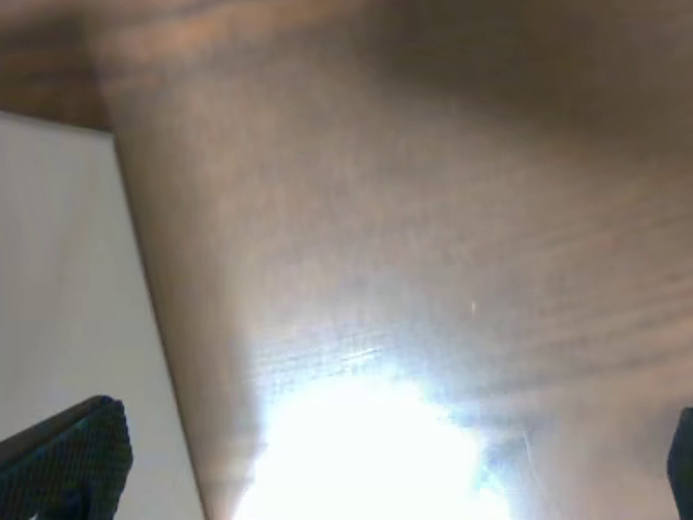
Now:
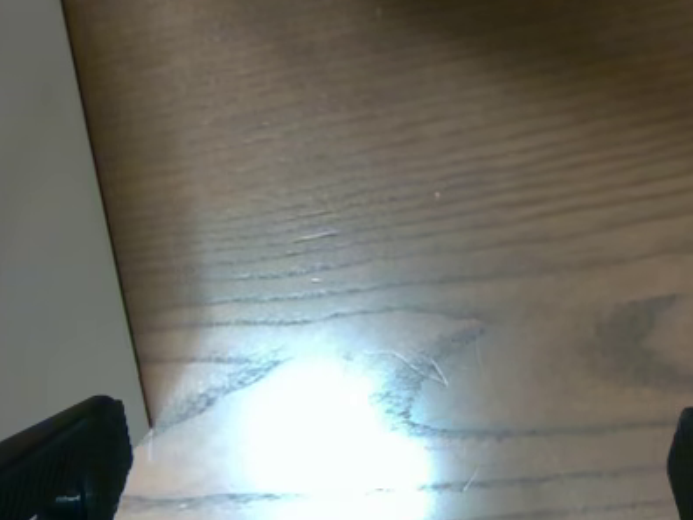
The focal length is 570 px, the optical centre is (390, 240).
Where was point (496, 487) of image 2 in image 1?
out of view
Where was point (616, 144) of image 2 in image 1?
[643, 244]
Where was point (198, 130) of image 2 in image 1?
[245, 265]
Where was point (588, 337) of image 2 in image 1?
[639, 435]
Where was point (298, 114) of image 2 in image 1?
[335, 243]
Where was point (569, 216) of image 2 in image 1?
[605, 317]
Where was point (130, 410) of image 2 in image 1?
out of view
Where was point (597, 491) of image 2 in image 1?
out of view
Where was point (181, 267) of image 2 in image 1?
[236, 393]
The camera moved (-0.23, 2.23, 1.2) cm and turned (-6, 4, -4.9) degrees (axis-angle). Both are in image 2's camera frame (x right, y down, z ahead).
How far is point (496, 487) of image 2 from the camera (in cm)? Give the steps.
Match in image 1: out of view, so can't triangulate
Estimated depth ≈ 24.1 cm
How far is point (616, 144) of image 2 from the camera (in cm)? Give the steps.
Match in image 1: (643, 244)
Lens distortion: small
Corrected for the turn = (643, 244) rotated by (6, -4, 4.9) degrees = (599, 204)
Parallax in y = 204 - 144 = 60 px
Pixels from centre = 204 - 240 = -36 px
Depth = (focal length * move down - pixels from centre * move ahead) / parallax = (570 * 2.23 - (-36) * 1.2) / 60 = (1271.1 - (-43.2)) / 60 = 1314.3 / 60 = 21.9 cm
